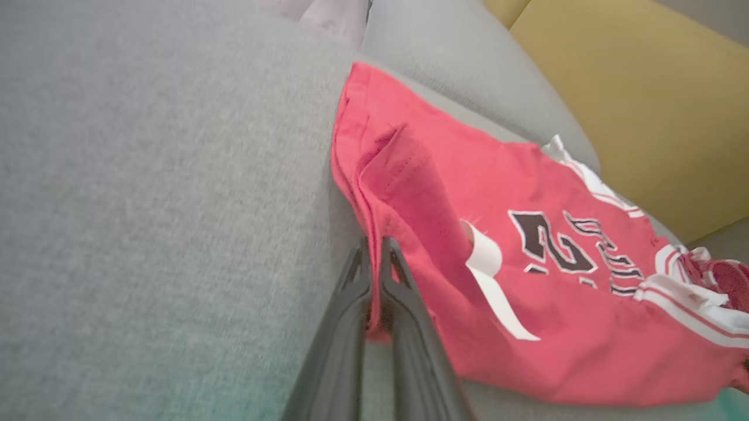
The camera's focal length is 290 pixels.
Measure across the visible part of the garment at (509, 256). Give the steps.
Real size ≈ 31.5 cm
Endpoints: (339, 108), (676, 402)
Apparent size = √((676 − 339)² + (402 − 108)²) = 447 px
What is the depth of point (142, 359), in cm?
9.0
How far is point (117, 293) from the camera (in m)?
0.096
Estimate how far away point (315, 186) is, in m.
0.155
